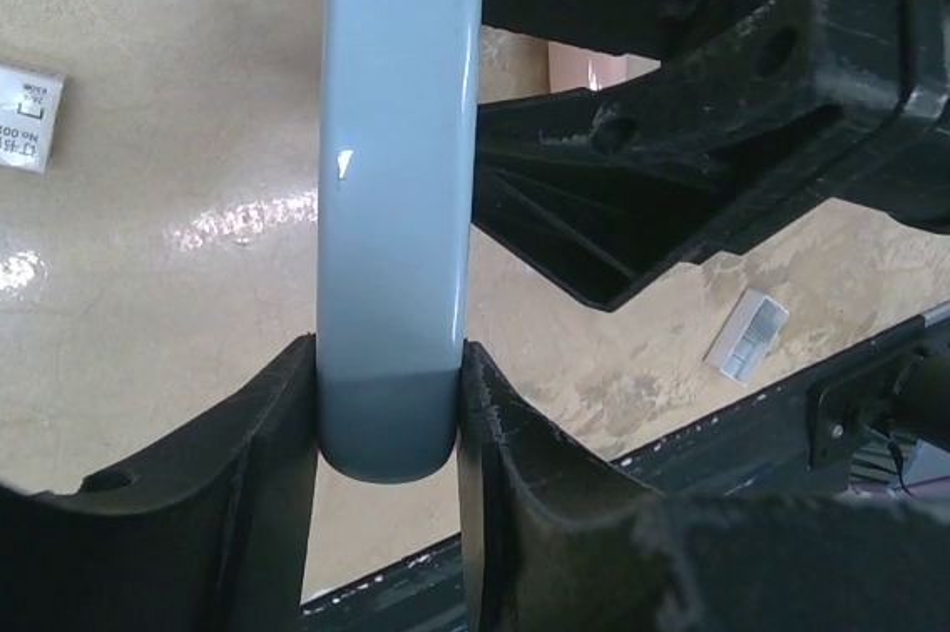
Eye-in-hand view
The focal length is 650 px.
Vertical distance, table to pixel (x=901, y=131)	19.9 centimeters
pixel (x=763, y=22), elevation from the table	18.0 centimeters
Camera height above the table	25.2 centimeters
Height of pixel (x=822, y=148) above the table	19.0 centimeters
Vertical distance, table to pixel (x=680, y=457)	0.0 centimeters
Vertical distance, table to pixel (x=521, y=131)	13.6 centimeters
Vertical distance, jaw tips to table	12.7 centimeters
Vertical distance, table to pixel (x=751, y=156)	17.6 centimeters
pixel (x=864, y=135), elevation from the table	19.5 centimeters
